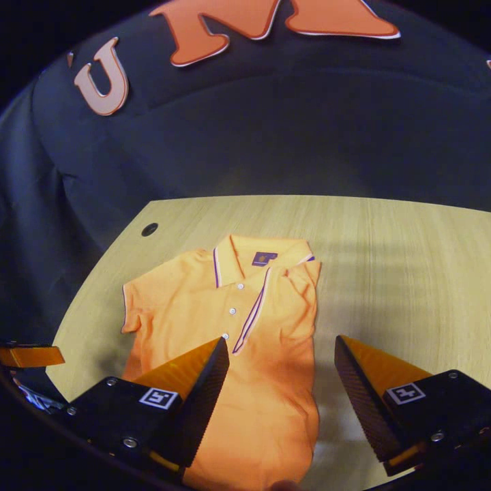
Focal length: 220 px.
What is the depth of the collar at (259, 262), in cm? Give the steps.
Actual span ≈ 14.1 cm
Edges: (213, 260), (296, 264)
Span in pixels = √((296 − 213)² + (264 − 260)²) = 83 px
Distance from the camera = focal length × actual span ÷ span in pixels = 220 × 14.1 ÷ 83 = 37.4 cm
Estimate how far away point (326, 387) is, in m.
0.20
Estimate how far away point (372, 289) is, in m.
0.27
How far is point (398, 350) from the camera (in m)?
0.20
